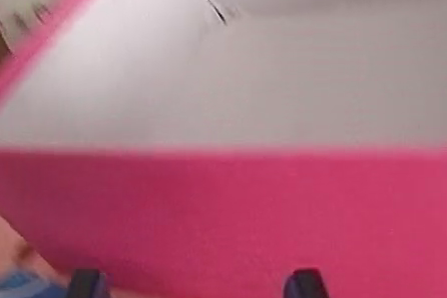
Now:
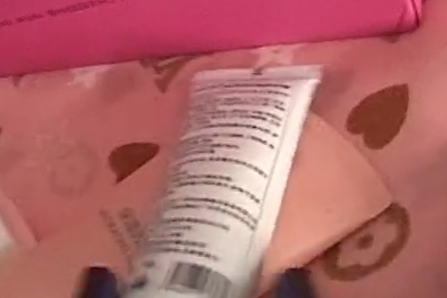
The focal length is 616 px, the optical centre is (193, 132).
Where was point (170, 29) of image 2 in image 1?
out of view
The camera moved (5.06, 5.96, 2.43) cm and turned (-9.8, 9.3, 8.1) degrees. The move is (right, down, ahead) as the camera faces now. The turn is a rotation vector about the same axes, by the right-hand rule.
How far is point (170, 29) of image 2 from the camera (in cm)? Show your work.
Same point in image 1: out of view, so can't triangulate
Depth ≈ 20.3 cm
